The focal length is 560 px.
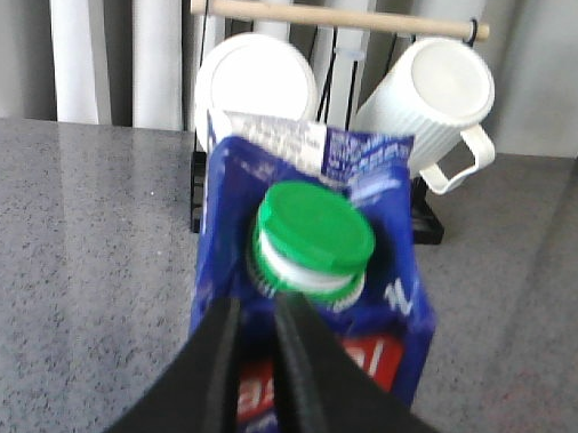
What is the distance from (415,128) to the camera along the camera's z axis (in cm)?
41.4

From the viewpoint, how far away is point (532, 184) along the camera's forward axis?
62.2 centimetres

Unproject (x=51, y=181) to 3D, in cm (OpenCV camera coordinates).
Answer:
(-21.6, -3.2, 50.5)

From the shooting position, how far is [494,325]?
0.418 meters

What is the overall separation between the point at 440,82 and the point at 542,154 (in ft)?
1.146

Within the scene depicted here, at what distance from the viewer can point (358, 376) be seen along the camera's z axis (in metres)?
0.082

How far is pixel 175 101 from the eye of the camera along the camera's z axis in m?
0.610

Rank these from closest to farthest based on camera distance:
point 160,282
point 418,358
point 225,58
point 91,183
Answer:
point 418,358
point 225,58
point 160,282
point 91,183

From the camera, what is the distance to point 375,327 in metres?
0.134

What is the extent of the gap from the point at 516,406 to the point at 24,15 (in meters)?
0.560

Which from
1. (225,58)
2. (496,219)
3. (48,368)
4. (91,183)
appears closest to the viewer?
(48,368)

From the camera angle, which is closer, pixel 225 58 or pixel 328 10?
pixel 225 58

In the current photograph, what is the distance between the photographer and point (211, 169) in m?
0.149

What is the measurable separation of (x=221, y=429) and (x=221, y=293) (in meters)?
0.055

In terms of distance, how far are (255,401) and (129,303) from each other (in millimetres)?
270

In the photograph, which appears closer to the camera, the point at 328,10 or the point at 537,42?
the point at 328,10

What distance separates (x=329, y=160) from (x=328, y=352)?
8.6 centimetres

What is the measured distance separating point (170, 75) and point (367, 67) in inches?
8.43

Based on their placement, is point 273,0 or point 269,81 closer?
point 269,81

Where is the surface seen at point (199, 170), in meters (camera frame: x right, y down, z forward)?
(-0.088, -0.045, 0.545)

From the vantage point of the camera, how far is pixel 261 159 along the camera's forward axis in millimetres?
151

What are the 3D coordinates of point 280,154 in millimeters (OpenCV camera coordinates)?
(-2, -18, 160)

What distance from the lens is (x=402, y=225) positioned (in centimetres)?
14.3
